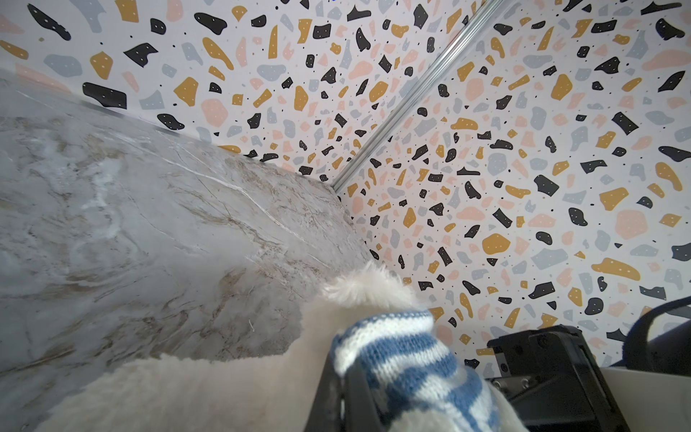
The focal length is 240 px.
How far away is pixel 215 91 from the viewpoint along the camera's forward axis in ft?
1.69

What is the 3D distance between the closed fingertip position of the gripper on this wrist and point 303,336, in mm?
31

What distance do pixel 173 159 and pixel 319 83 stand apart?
0.38 m

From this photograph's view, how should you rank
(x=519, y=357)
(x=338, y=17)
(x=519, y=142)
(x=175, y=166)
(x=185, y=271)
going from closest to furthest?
(x=519, y=357), (x=185, y=271), (x=175, y=166), (x=338, y=17), (x=519, y=142)

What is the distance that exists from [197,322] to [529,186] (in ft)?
2.65

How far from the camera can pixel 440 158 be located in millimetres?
779

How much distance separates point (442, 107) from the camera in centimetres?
77.9

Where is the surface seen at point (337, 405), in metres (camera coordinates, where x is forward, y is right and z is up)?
(0.067, -0.001, -0.046)

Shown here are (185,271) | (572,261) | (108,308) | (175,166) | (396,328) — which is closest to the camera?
(396,328)

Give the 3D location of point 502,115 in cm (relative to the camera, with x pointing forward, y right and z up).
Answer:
(69.7, 46.6, 30.1)

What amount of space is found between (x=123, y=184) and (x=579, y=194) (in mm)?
946

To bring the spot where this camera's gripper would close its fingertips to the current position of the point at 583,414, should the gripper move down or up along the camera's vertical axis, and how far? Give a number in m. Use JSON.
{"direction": "down", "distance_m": 0.044}

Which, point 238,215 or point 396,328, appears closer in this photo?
point 396,328

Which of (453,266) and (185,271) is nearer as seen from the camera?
(185,271)

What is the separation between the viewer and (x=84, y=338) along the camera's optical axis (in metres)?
0.23

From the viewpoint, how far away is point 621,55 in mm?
581

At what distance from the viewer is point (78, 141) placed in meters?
0.35

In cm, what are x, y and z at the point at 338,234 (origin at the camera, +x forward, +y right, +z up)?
(71.5, -0.7, -1.9)

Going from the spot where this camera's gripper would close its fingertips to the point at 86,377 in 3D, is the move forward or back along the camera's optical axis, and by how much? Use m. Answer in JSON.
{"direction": "forward", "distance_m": 0.125}

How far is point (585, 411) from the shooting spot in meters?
0.13

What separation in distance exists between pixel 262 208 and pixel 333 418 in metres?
0.52

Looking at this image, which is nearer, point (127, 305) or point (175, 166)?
point (127, 305)

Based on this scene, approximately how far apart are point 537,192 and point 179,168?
0.85m

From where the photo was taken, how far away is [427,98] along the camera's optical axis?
80.2cm

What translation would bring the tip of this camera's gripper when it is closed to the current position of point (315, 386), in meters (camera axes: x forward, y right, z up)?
(0.010, -0.010, -0.013)

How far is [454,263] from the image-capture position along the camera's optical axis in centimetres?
73.8

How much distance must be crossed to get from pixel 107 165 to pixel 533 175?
91.5cm
